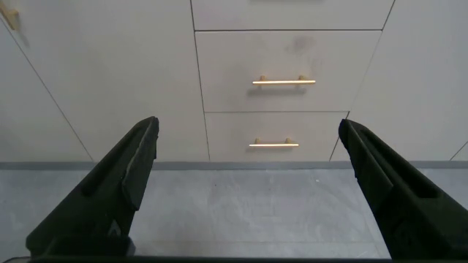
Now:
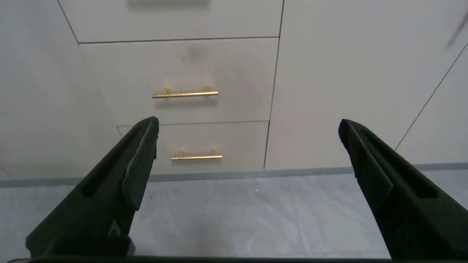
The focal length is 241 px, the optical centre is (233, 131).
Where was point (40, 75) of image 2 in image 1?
[149, 58]
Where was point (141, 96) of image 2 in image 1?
[236, 83]
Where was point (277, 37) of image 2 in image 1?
[380, 30]
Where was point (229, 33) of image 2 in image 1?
[338, 25]
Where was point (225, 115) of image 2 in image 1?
[308, 104]
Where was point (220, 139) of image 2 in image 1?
[295, 129]
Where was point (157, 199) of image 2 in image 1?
[222, 185]
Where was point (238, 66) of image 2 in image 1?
[335, 57]
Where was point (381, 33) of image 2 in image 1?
out of view
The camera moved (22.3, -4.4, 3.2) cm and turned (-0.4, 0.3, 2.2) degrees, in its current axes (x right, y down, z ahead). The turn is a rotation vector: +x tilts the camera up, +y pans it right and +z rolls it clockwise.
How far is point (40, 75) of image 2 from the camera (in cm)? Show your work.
Same point in image 1: (149, 58)
Lens distortion: small
Corrected for the turn = (149, 58) rotated by (0.4, -0.3, -2.2) degrees = (145, 59)
Shift in x = 145 - 40 = 105 px
Pixels from centre = 145 - 233 = -88 px
Depth = (focal length × move right - pixels from centre × move ahead) / shift = (241 × 22.3 - (-88) × 3.2) / 105 = (5374.3 - (-281.6)) / 105 = 5655.9 / 105 = 53.9 cm
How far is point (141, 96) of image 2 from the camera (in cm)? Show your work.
Same point in image 1: (236, 83)
Lens distortion: small
Corrected for the turn = (236, 83) rotated by (0.4, -0.3, -2.2) degrees = (233, 81)
Shift in x = 233 - 141 = 92 px
Pixels from centre = 233 - 233 = 0 px
Depth = (focal length × move right - pixels from centre × move ahead) / shift = (241 × 22.3 - 0 × 3.2) / 92 = (5374.3 - 0) / 92 = 5374.3 / 92 = 58.4 cm
